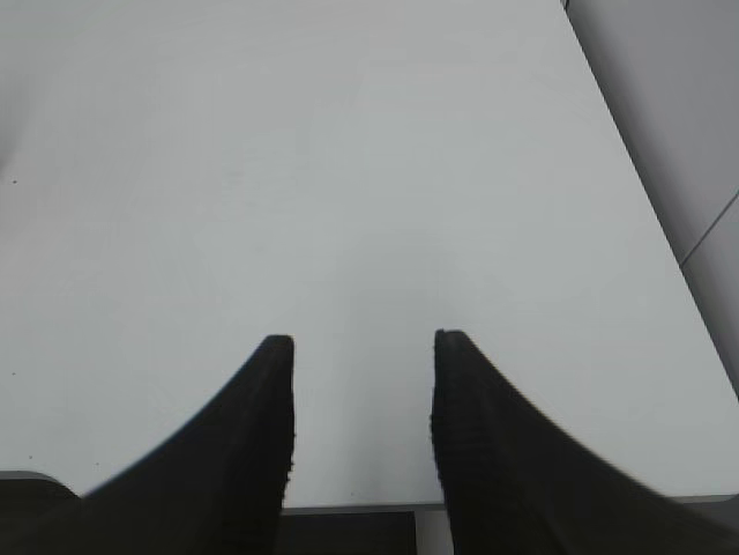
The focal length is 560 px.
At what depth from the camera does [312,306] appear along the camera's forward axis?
369 millimetres

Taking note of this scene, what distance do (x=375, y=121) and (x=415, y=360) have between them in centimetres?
21.5

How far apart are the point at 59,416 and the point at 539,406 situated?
0.278 meters

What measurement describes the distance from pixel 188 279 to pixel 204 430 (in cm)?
31.8

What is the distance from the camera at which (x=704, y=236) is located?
0.425 m

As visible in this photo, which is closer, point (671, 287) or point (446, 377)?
point (446, 377)

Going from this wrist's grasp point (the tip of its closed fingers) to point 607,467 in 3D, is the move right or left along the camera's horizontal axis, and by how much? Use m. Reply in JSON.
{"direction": "right", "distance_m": 0.031}

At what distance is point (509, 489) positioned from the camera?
68mm

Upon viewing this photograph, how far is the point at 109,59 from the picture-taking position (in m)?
0.533

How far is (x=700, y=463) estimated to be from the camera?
314 millimetres

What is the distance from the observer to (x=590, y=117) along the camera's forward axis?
0.466 m

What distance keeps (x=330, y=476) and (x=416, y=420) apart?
5.7cm

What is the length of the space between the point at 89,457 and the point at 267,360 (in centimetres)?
27.1

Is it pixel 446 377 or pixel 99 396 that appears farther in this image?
pixel 99 396

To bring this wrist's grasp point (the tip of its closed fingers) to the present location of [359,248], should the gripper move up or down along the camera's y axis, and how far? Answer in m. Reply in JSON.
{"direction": "up", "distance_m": 0.032}

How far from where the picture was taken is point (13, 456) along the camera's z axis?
0.319 meters

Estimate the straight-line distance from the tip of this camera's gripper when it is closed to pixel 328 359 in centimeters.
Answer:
23.1

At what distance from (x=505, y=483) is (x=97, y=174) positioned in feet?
1.486

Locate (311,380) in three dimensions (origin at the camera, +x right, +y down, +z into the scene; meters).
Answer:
(-0.037, 0.074, 0.340)

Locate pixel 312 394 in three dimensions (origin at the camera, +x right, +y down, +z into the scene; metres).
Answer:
(-0.035, 0.081, 0.335)

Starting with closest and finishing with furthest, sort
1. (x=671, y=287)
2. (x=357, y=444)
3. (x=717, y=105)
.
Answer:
(x=357, y=444) → (x=671, y=287) → (x=717, y=105)

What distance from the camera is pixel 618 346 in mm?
351

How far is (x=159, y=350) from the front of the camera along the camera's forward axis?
35.3 cm

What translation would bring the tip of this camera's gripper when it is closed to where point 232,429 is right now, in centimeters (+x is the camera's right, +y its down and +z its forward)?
(-1.9, -0.1, -4.0)

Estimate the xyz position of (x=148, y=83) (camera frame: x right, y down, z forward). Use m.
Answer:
(-0.201, -0.155, 0.511)

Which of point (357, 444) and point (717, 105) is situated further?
point (717, 105)

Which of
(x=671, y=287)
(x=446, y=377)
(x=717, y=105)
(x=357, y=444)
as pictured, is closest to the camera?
(x=446, y=377)
